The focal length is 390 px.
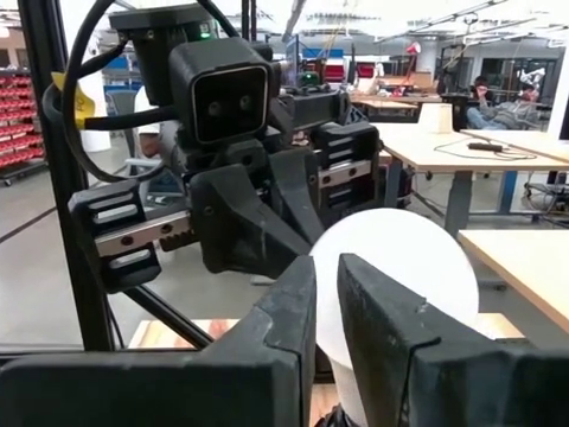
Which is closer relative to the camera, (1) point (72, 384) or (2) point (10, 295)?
(1) point (72, 384)

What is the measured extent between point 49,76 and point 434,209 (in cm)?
315.5

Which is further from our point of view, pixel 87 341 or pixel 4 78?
pixel 4 78

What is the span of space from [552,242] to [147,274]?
1.125 metres

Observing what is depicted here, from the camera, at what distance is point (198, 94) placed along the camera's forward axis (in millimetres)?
189

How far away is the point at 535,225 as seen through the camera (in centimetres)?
296.0

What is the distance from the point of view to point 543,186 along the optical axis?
3.314 m

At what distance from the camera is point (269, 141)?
0.739 ft

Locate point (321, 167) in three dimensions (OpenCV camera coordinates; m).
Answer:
(0.023, -0.029, 0.241)

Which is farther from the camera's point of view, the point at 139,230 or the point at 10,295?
the point at 10,295

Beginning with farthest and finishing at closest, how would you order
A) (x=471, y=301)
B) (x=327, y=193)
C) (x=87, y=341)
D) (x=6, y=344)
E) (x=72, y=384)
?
(x=6, y=344) → (x=87, y=341) → (x=327, y=193) → (x=471, y=301) → (x=72, y=384)

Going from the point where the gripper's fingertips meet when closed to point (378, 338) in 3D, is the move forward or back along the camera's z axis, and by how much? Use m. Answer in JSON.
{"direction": "back", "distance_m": 0.036}

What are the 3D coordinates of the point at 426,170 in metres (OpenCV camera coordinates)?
(0.632, -0.194, 1.709)

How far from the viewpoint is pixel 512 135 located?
256.8 centimetres

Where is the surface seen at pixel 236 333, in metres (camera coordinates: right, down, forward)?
(-0.008, 0.020, 0.064)

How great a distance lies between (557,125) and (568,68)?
347mm

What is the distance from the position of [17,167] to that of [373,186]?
450.5cm

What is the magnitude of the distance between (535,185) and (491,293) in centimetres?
178.1

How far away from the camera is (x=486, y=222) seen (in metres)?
3.089

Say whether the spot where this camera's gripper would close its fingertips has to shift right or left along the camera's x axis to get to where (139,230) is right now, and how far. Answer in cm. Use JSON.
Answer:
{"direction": "left", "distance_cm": 8.3}

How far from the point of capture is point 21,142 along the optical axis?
3.841m

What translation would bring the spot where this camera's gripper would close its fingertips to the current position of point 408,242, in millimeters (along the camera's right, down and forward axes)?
(25, -9, 3)

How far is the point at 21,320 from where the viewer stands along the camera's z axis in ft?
6.043

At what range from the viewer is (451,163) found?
173.7 centimetres

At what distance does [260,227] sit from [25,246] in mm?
3005

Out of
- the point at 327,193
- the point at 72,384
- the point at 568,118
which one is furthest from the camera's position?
the point at 568,118

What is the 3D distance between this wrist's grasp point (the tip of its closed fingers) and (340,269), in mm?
8
